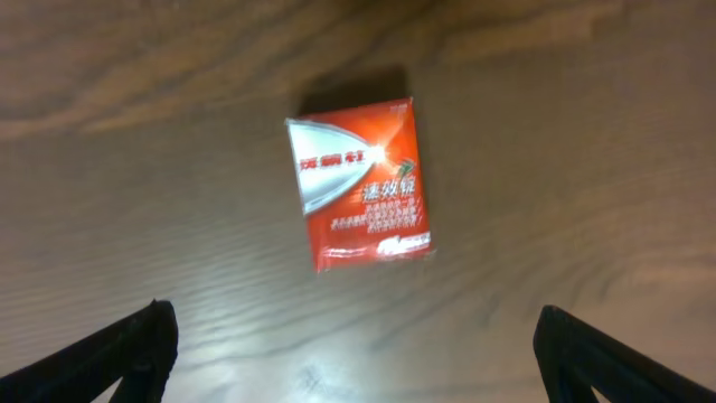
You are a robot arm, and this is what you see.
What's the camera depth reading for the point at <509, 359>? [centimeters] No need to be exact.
26
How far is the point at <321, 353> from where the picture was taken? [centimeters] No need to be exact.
25
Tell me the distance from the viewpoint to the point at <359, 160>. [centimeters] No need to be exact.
19
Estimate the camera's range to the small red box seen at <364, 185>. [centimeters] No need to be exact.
20
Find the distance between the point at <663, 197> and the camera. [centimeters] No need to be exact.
25
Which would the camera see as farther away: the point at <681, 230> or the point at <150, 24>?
point at <681, 230>
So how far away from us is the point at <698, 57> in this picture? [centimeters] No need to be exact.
24
